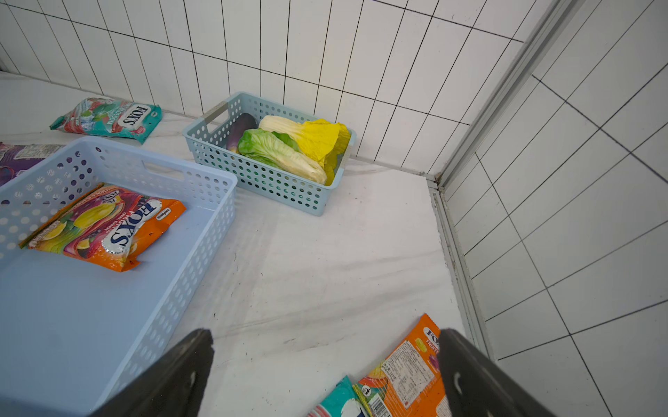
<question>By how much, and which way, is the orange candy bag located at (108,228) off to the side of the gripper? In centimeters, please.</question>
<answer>left 31.1</answer>
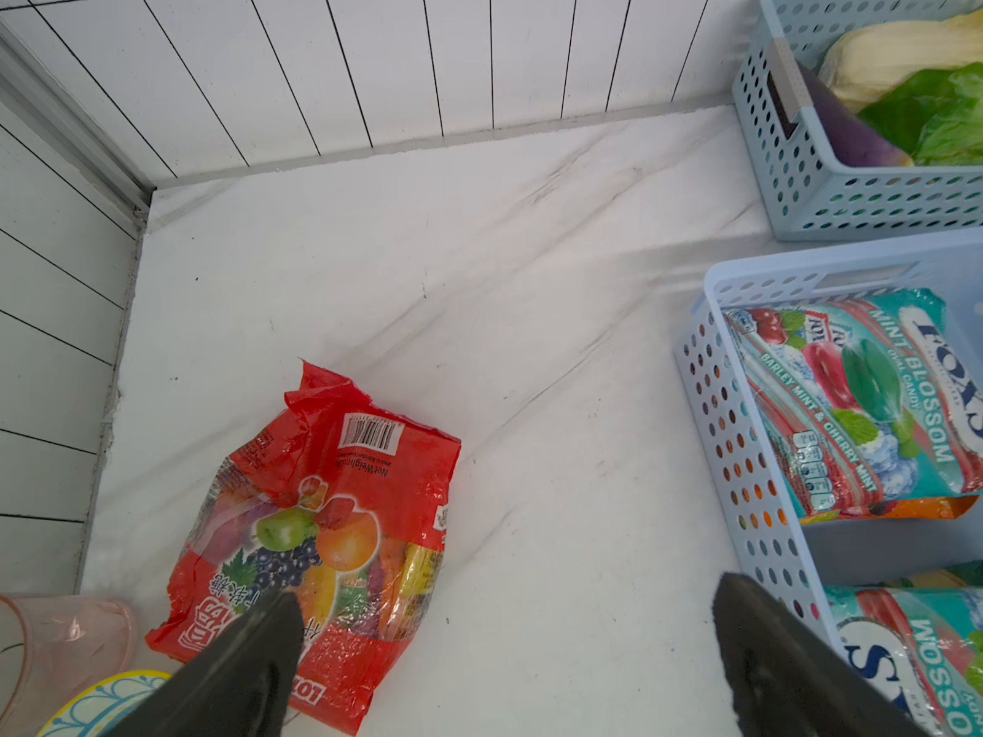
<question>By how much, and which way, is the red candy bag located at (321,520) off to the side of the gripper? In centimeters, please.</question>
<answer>left 9.5</answer>
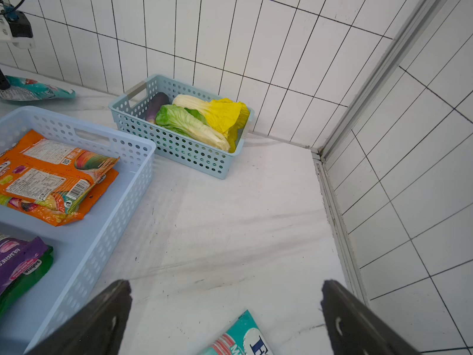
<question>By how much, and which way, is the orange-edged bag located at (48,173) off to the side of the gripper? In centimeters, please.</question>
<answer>left 29.8</answer>
